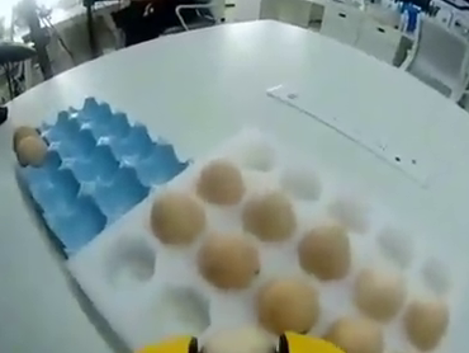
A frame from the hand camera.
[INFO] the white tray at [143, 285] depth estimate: 17 centimeters
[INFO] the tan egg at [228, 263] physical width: 4 centimeters
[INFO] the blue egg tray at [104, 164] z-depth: 25 centimeters
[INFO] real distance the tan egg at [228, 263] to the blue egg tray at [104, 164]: 17 centimeters
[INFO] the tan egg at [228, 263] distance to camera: 18 centimeters
